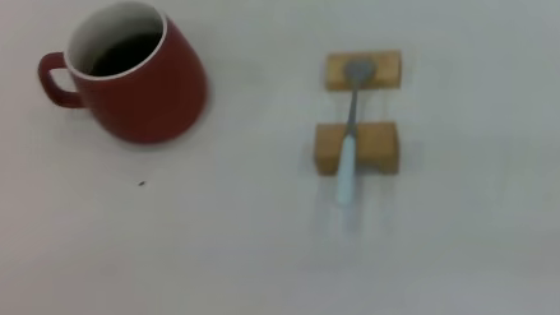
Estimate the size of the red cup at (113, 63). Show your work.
Real size: about 11.5 cm
Opposite edges: (80, 24), (176, 135)
Size in the image = sqrt((176 - 80)^2 + (135 - 24)^2) = 147 px
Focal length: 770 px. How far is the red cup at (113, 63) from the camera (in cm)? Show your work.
Depth = focal length * real size / size in the image = 770 * 11.5 / 147 = 60.2 cm
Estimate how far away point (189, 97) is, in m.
0.638
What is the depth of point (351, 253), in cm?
58.0
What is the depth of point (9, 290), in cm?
59.4
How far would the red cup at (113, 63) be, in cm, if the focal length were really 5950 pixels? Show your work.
Depth = focal length * real size / size in the image = 5950 * 11.5 / 147 = 465.5 cm
